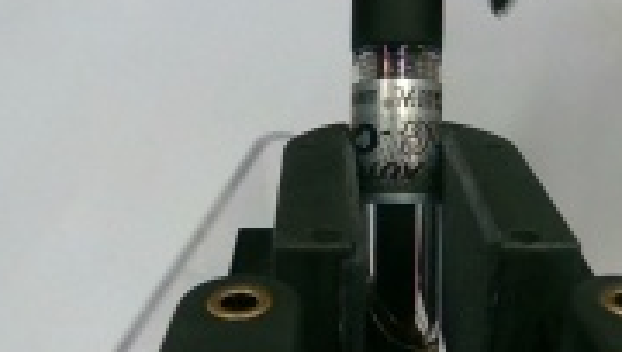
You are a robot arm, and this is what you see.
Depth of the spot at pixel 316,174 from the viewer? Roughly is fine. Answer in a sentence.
The scene depth at the spot at pixel 316,174 is 87 millimeters.

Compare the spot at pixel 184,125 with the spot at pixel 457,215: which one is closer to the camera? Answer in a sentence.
Comparing how far the spot at pixel 184,125 and the spot at pixel 457,215 are from the camera, the nearer is the spot at pixel 457,215.

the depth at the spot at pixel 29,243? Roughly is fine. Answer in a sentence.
From where the picture was taken, the spot at pixel 29,243 is about 336 millimeters away.

